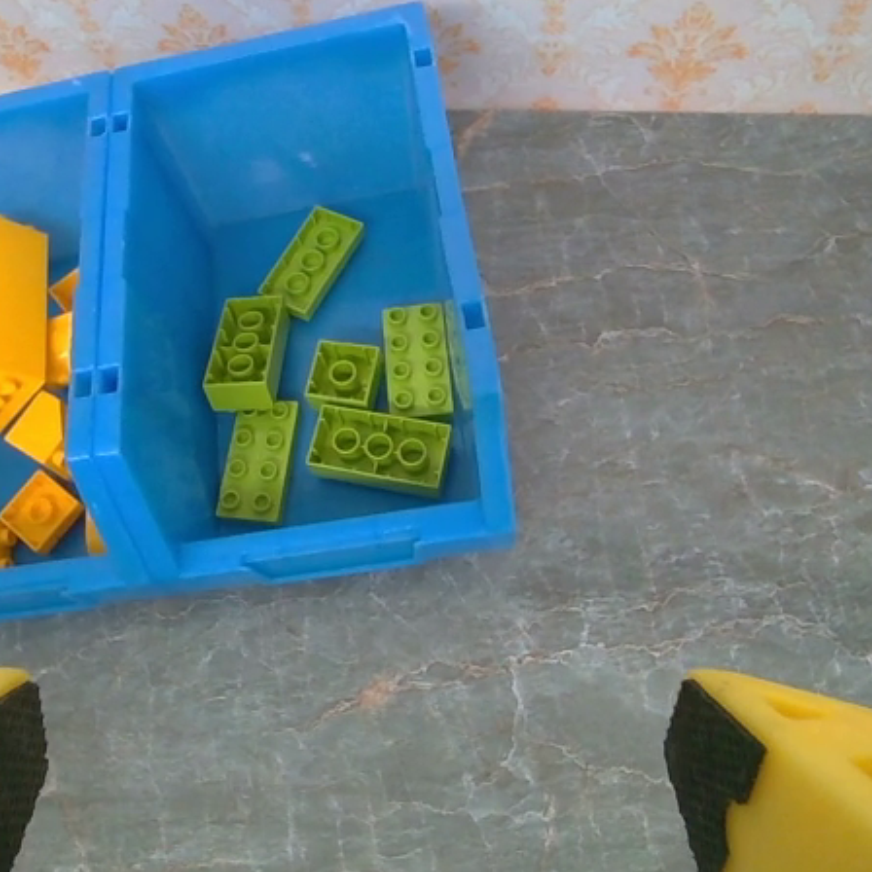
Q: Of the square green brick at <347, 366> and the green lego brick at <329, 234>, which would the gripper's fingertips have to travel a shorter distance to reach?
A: the square green brick
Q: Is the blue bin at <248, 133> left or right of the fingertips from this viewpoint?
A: left
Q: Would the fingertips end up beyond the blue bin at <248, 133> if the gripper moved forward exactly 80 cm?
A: yes
